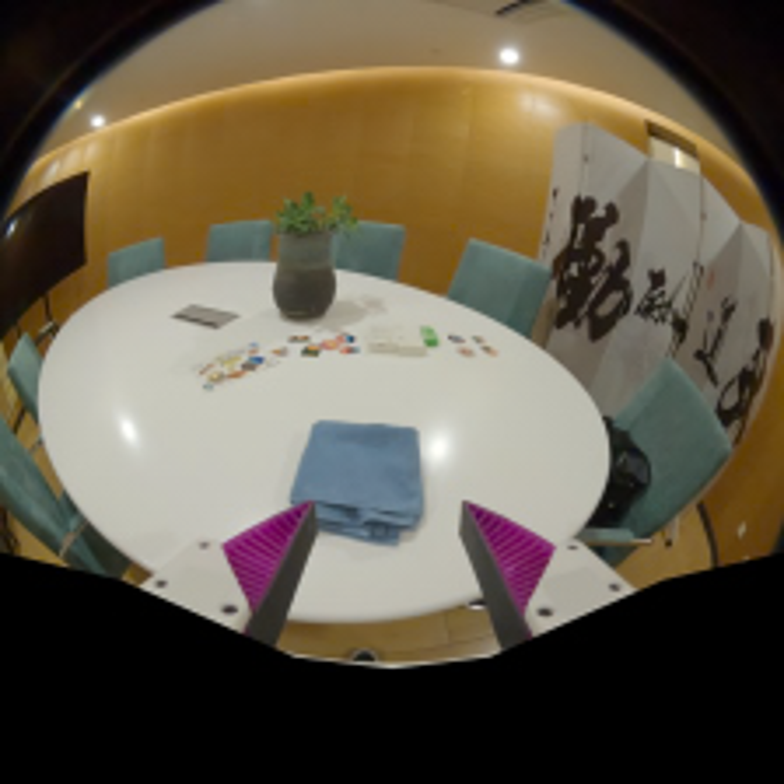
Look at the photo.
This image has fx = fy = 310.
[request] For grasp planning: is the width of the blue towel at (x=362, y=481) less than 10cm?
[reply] no
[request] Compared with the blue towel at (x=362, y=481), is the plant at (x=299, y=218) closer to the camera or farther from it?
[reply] farther
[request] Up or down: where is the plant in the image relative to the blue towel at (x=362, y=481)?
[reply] up
